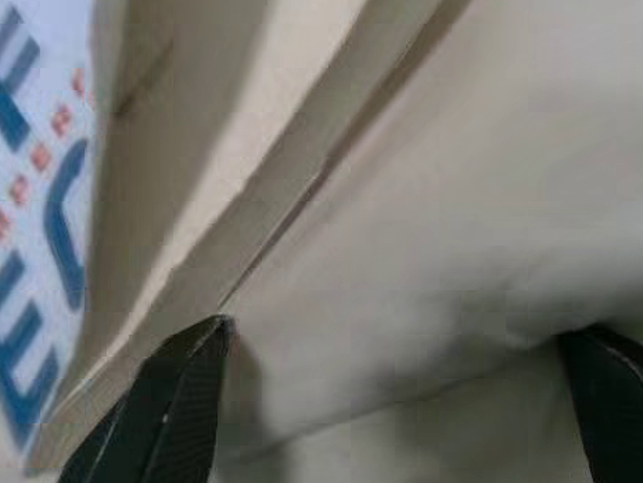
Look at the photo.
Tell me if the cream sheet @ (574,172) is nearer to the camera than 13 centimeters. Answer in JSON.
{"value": true}
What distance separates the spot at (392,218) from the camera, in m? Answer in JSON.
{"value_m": 0.091}
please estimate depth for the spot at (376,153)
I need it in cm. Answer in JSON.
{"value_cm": 9.3}
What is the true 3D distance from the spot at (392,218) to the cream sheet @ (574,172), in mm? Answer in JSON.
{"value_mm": 28}
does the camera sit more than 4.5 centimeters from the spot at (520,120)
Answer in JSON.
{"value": true}
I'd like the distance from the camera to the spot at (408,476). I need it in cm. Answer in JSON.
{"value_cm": 11.2}
